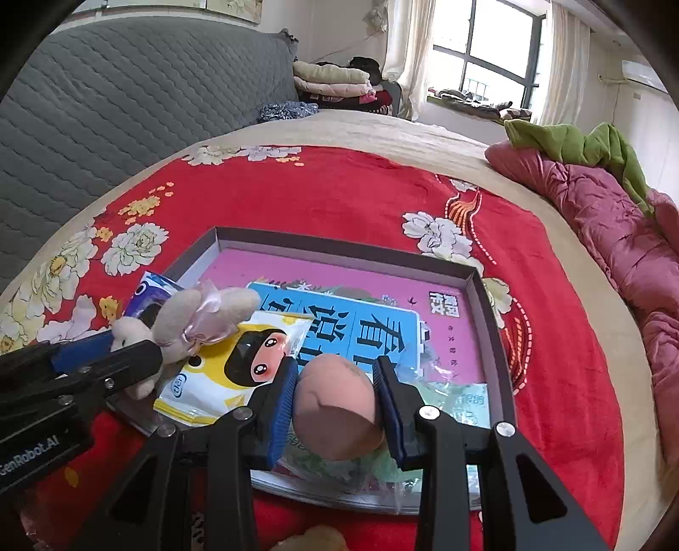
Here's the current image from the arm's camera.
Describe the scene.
A black gripper is over an open box that rests on a bed with a red floral cover. The box holds a plush toy, a packet with a cartoon face and other small items, and a round pinkish object is between the gripper's jaws. Behind it are a grey quilted headboard, folded fabrics and a bright window with curtains.
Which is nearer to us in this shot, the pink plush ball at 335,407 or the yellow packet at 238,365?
the pink plush ball
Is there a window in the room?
Yes, there is a window at the back of the room.
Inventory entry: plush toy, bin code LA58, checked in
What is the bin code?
LA58
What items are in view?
Plush toy, cartoon packet, round pinkish object, box, bedding, gripper
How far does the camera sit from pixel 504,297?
10.0 in
